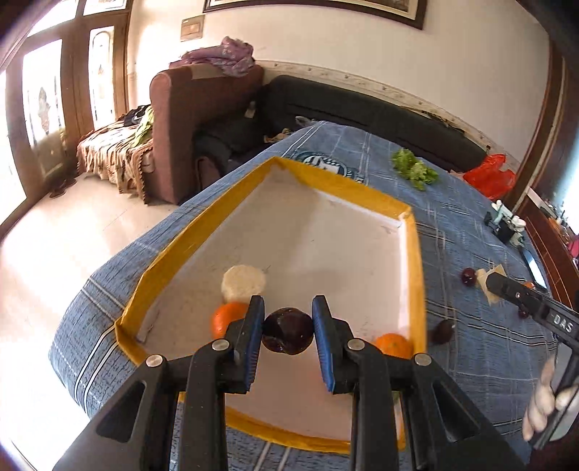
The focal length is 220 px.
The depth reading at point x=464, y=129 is 115.4 centimeters.
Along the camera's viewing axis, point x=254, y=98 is 143.4 centimeters out.
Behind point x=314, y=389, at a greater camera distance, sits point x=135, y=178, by 112.3 centimeters.
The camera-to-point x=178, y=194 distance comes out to 134.3 centimeters.
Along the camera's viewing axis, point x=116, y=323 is 11.3 centimeters out.
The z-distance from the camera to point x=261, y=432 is 9.5 centimeters.
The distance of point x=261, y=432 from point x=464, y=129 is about 201.1 centimeters.
